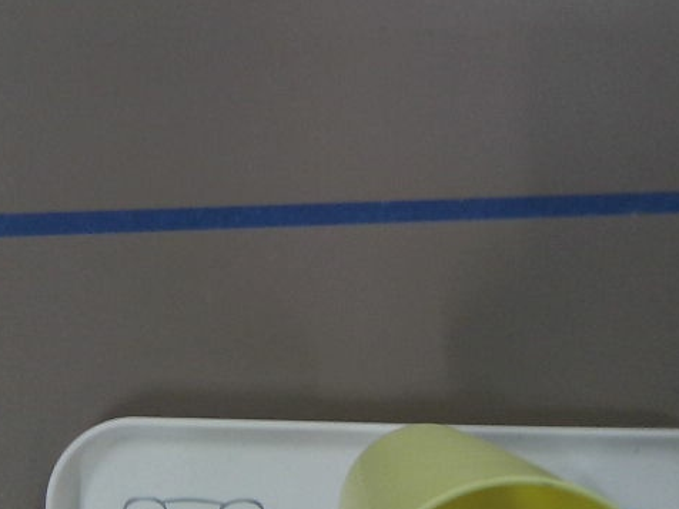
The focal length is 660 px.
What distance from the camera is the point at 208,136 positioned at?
29.2 cm

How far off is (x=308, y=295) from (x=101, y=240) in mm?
94

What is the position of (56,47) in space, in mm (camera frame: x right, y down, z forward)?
(-124, -91, 286)

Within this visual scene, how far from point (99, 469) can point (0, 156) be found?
0.467 ft

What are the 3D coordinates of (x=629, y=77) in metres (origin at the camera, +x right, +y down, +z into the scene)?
(0.134, -0.082, 0.316)

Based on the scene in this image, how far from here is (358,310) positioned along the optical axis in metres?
0.30

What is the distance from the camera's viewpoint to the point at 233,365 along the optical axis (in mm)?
288

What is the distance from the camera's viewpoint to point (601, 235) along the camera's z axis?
0.31 m

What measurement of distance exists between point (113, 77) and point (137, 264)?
8.3 centimetres

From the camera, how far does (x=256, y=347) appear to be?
0.29 m

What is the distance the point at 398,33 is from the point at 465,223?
0.09 m

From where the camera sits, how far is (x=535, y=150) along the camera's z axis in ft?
1.01

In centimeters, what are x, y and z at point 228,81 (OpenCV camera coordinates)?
(-4.9, -7.7, 29.5)

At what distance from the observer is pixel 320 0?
30.1cm

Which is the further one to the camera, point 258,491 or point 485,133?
point 485,133

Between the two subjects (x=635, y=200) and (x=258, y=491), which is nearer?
(x=258, y=491)

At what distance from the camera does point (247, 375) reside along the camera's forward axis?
0.946ft

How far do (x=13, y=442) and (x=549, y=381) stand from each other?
23.7 cm

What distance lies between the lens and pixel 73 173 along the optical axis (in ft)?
0.93

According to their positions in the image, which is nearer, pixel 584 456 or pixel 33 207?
pixel 33 207

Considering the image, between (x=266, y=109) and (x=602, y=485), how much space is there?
0.743 feet
